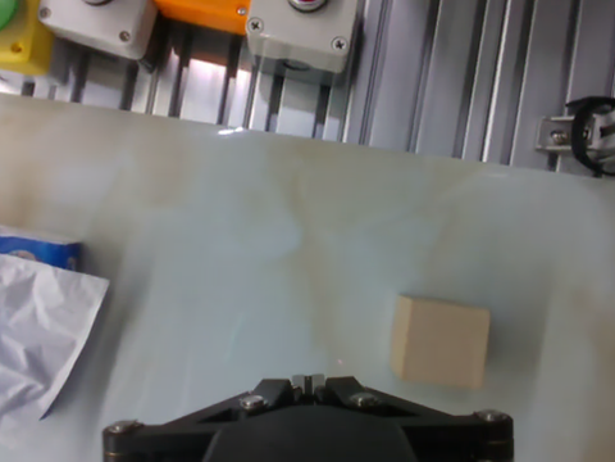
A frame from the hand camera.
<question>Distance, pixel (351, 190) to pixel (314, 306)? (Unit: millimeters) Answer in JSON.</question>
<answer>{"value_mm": 101}</answer>
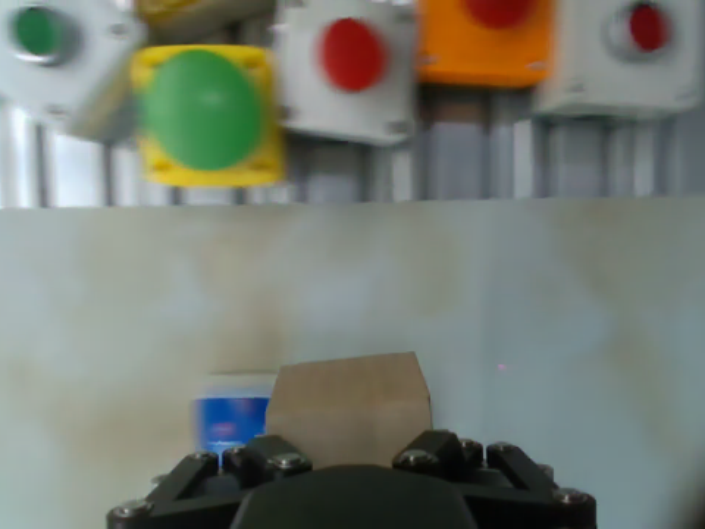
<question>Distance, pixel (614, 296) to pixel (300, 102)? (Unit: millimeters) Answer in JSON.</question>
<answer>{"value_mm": 244}</answer>
